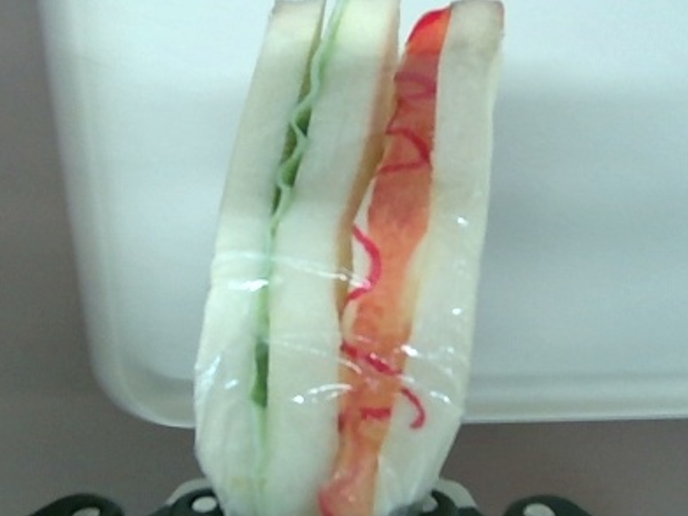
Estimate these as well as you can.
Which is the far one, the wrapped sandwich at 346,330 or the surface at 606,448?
surface at 606,448
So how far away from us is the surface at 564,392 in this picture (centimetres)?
31.9
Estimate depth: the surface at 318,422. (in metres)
0.106
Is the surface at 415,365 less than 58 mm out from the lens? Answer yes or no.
no
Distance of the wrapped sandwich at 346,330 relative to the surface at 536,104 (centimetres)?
18.9
